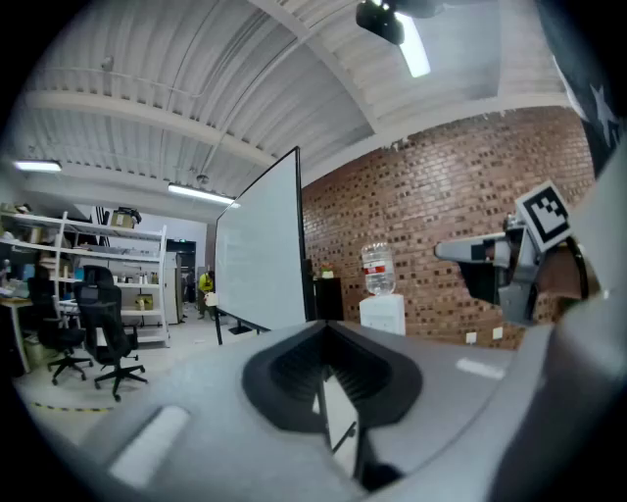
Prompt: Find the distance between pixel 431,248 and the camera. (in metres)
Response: 0.978 m

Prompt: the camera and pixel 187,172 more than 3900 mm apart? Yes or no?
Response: no

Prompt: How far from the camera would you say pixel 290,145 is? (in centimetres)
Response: 157.7 cm

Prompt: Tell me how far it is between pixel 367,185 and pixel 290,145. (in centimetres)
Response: 107.2 cm

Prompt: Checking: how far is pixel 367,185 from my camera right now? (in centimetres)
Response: 133.9 cm

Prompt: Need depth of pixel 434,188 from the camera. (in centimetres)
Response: 96.2 cm

